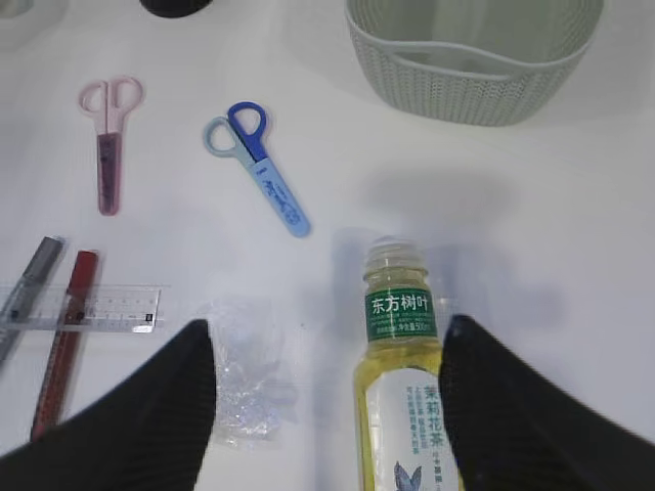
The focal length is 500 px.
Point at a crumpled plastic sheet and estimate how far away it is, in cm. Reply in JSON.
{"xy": [247, 380], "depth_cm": 33.3}
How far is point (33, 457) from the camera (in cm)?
6.7
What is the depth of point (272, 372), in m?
0.332
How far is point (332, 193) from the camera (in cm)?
36.9
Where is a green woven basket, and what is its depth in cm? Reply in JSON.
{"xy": [471, 52], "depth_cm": 27.4}
